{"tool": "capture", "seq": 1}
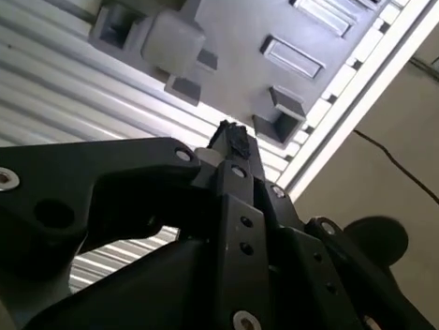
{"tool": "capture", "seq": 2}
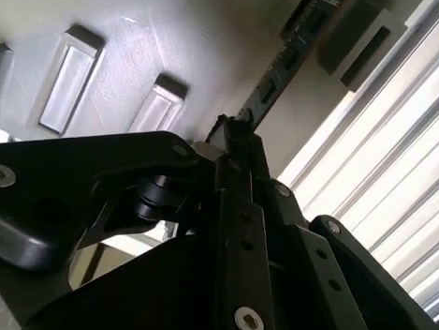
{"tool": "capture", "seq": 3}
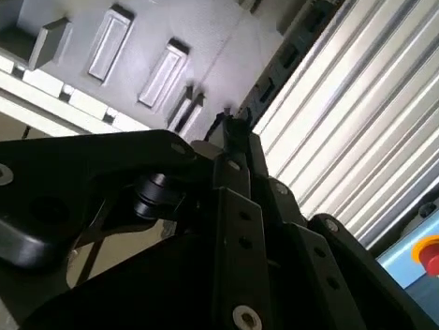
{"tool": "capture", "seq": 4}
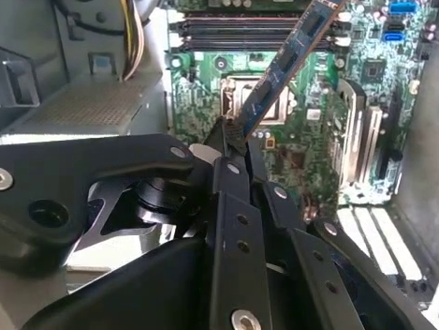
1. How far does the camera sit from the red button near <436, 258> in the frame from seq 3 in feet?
1.1 feet
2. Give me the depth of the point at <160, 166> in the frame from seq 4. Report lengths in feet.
0.3 feet
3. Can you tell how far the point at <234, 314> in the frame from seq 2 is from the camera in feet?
0.2 feet
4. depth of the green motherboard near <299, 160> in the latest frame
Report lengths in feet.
1.3 feet
